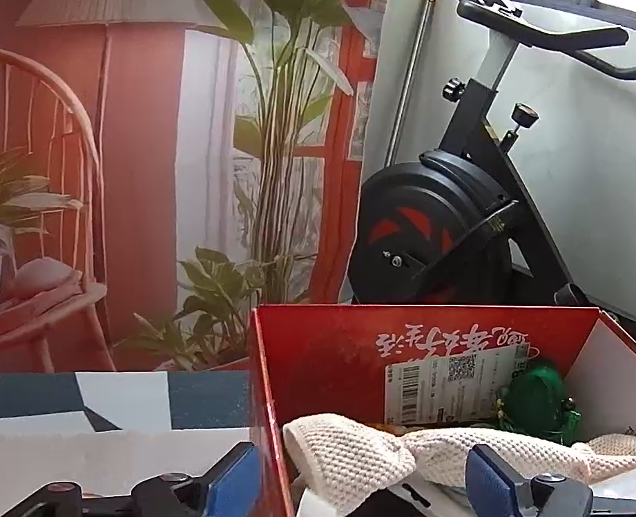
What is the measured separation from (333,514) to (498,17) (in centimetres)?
74.5

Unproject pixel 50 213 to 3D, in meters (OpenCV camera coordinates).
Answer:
(-0.312, -0.062, 0.547)

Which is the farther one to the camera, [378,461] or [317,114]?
[317,114]

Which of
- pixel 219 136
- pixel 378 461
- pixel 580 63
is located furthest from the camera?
pixel 580 63

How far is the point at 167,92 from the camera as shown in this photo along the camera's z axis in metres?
0.59

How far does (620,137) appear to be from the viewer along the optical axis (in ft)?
3.13

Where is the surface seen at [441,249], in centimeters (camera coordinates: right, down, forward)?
(25.0, -2.2, 103.6)

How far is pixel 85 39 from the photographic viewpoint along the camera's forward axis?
493 millimetres

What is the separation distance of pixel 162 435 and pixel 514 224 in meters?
0.78

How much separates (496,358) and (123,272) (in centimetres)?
48.4

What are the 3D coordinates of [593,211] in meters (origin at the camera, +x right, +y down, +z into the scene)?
(0.608, -0.123, 1.037)

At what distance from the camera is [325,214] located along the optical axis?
0.86m

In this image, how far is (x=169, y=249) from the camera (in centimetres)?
68.4

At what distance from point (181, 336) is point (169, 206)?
0.660 ft

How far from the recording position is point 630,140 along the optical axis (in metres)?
0.94

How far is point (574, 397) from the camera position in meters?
0.38

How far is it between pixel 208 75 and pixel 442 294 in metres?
0.67

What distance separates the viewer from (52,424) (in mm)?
361

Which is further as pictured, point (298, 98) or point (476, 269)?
point (476, 269)

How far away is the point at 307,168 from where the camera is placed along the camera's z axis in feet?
2.60

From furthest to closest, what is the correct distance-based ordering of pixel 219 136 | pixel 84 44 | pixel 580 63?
pixel 580 63 > pixel 219 136 > pixel 84 44

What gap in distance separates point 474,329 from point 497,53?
715mm

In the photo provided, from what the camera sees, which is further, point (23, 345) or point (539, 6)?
point (539, 6)
